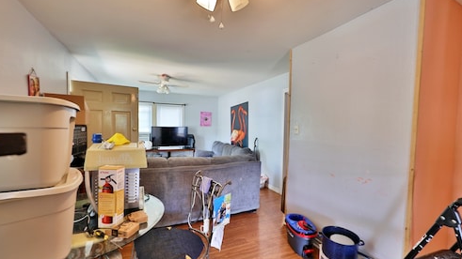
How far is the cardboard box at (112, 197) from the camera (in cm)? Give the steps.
Edges: (111, 165), (110, 228)
True size ≈ 31.4 cm
Size in the image = √((111 - 110)² + (228 - 165)²) = 63 px
Focal length ≈ 200 px
Depth = focal length · true size / size in the image = 200 · 31.4 / 63 = 99.7 cm
